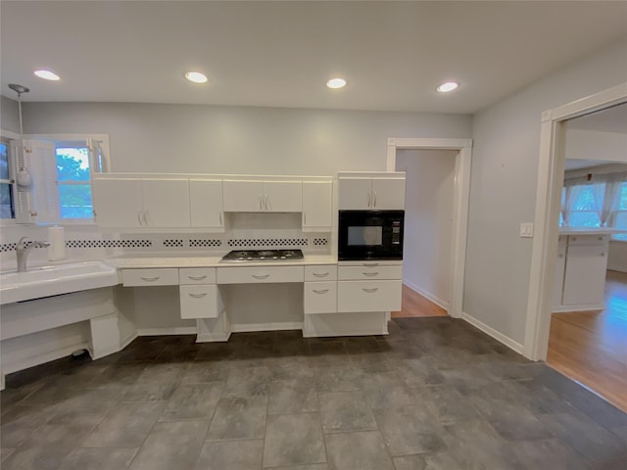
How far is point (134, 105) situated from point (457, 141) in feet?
11.9

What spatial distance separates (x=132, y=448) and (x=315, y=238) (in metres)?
2.23

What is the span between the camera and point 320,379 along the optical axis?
2162 millimetres

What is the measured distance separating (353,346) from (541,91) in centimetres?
292

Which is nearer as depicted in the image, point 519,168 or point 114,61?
point 114,61

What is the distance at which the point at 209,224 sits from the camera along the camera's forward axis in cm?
268

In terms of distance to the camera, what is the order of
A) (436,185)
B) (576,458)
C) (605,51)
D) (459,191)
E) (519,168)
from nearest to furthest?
(576,458) < (605,51) < (519,168) < (459,191) < (436,185)

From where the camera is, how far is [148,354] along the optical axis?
2533mm

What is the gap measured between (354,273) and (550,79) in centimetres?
237

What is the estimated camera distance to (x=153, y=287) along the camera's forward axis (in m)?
2.90

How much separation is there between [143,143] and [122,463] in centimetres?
275

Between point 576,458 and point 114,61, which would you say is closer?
point 576,458

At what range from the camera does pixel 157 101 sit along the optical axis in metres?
2.77

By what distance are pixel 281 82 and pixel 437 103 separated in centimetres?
167

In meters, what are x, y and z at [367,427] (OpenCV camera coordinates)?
(0.35, 1.23, 1.68)

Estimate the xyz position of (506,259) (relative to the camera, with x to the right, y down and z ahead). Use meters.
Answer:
(1.97, 0.26, 2.69)

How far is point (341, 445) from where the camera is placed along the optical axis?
1.55 meters

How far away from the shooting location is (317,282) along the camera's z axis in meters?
2.58

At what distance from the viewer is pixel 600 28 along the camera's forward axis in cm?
165

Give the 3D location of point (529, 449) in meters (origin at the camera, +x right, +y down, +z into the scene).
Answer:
(1.25, 1.25, 1.52)

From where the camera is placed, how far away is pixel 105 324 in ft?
8.15

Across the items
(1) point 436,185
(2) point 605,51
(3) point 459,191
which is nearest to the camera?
(2) point 605,51

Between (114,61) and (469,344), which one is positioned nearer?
(114,61)
